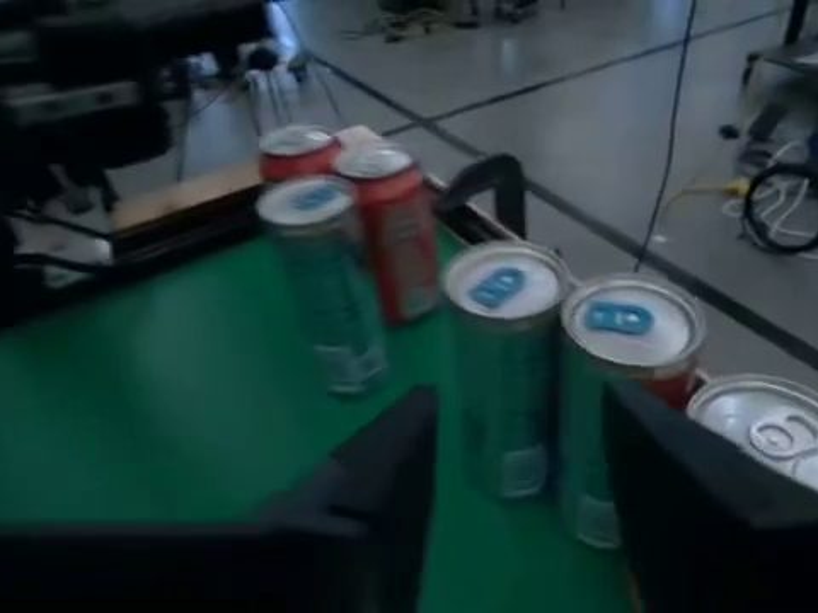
1. Listing them right to left as the camera sees them, which should I name first, the red can at (375, 164) or the teal can at (629, 317)?
the teal can
2. A curtain drawn sideways across the camera's view hides the red can at (375, 164) sooner than the teal can at (629, 317). Was it drawn from the left or right?
left
